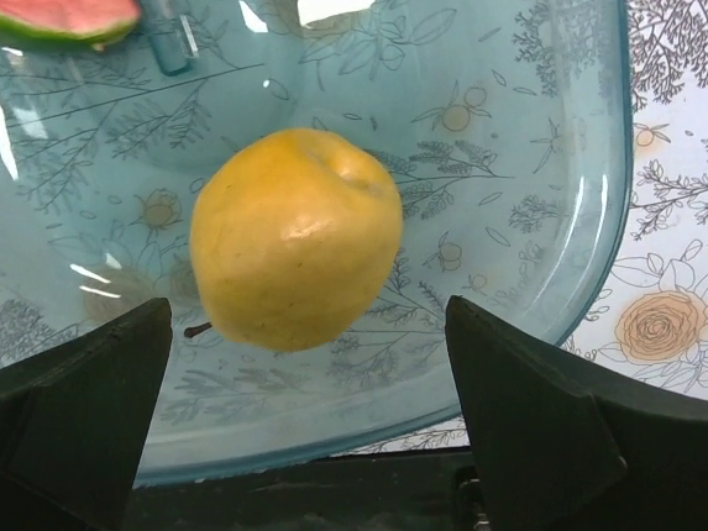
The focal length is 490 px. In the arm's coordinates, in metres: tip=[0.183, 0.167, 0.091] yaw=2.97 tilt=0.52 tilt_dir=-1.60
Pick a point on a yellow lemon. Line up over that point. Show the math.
Yellow lemon: pixel (294, 237)
Spot straight below the gripper: (309, 304)
Gap right in the image ~ -0.004 m
Gap up in the image ~ 0.023 m
Image right, in the arm's axes = (cos(yaw), sin(yaw)) = (cos(2.97), sin(2.97)) = (-0.985, 0.171)
Image up, in the arm's axes = (-sin(yaw), cos(yaw)) = (-0.171, -0.985)
Move = gap right * image right + gap up * image up = -0.004 * (-0.985, 0.171) + 0.023 * (-0.171, -0.985) = (0.000, -0.023) m
Goal = tip + move = (0.183, 0.167) + (0.000, -0.023) = (0.183, 0.144) m
Distance to move = sqrt(0.000**2 + (-0.023)**2) = 0.023 m
Lined up to begin with (within 0.02 m)? 0.023 >= 0.02, so no
